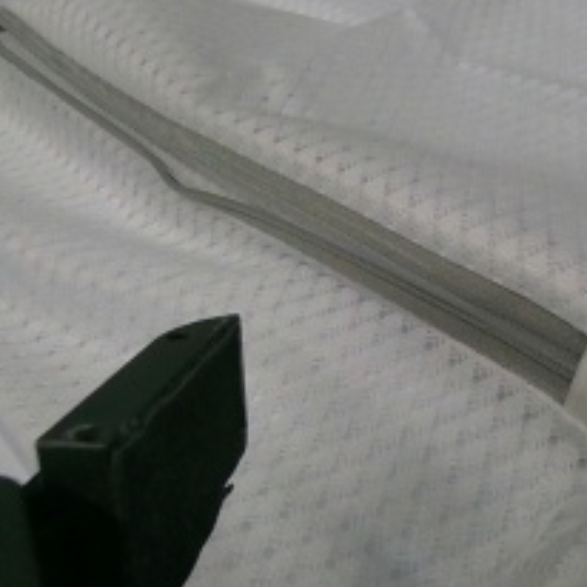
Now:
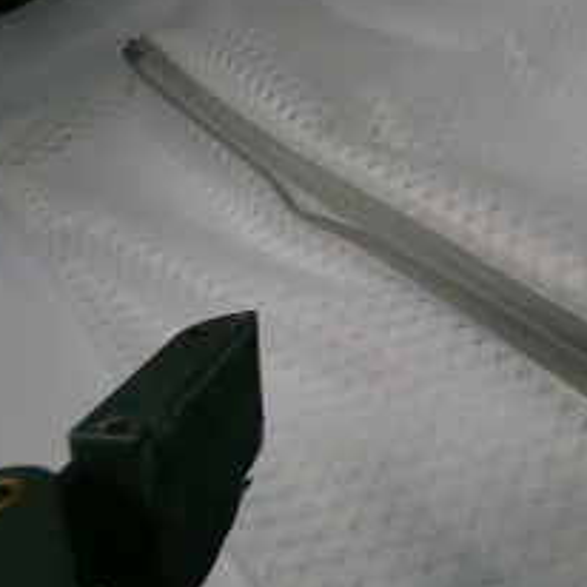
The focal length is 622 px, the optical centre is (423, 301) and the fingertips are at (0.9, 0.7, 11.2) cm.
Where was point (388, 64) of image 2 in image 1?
[276, 33]
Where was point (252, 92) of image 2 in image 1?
[123, 58]
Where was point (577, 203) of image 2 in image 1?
[481, 166]
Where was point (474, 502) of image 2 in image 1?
[381, 488]
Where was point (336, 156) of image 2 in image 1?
[219, 123]
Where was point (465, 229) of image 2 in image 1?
[361, 192]
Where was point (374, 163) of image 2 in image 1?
[260, 128]
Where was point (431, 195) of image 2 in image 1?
[323, 158]
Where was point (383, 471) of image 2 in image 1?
[279, 462]
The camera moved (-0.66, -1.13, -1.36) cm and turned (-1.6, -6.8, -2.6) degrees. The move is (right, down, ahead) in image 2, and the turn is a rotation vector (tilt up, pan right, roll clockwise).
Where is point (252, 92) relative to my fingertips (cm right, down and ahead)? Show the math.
Same point in image 1: (123, 58)
Lens distortion: small
With the camera's turn undone = (123, 58) rotated by (1.6, 6.8, 2.6) degrees = (218, 38)
Disparity in y = 38 - 92 = -54 px
Pixels from centre = 38 - 301 = -263 px
Depth = (focal length * move down - pixels from centre * move ahead) / disparity = (622 * (-1.13) - (-263) * (-1.36)) / (-54) = (-702.86 - 357.68) / (-54) = -1060.54 / (-54) = 19.6 cm
Right of the camera = (x - centre x) * depth / focal length = (252 - 423) * 19.6 / 622 = -5.4 cm
Down from the camera = (y - centre y) * depth / focal length = (92 - 301) * 19.6 / 622 = -6.6 cm
From the fingertips = (right, down, depth) - fingertips = (-5.4, -6.6, 19.6) - (0.9, 0.7, 11.2) = (-6.3, -7.3, 8.4) cm
Would closing now pinch that exact spot? no
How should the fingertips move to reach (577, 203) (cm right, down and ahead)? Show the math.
Same point in image 1: (481, 166)
Lens distortion: small
With the camera's turn undone = (481, 166) rotated by (1.6, 6.8, 2.6) degrees = (564, 149)
Disparity in y = 149 - 203 = -54 px
Pixels from centre = 149 - 301 = -152 px
Depth = (focal length * move down - pixels from centre * move ahead) / disparity = (622 * (-1.13) - (-152) * (-1.36)) / (-54) = (-702.86 - 206.72) / (-54) = -909.58 / (-54) = 16.8 cm
Right of the camera = (x - centre x) * depth / focal length = (577 - 423) * 16.8 / 622 = 4.2 cm
Down from the camera = (y - centre y) * depth / focal length = (203 - 301) * 16.8 / 622 = -2.6 cm
From the fingertips = (right, down, depth) - fingertips = (4.2, -2.6, 16.8) - (0.9, 0.7, 11.2) = (3.3, -3.3, 5.6) cm
Would closing now pinch that exact spot? no
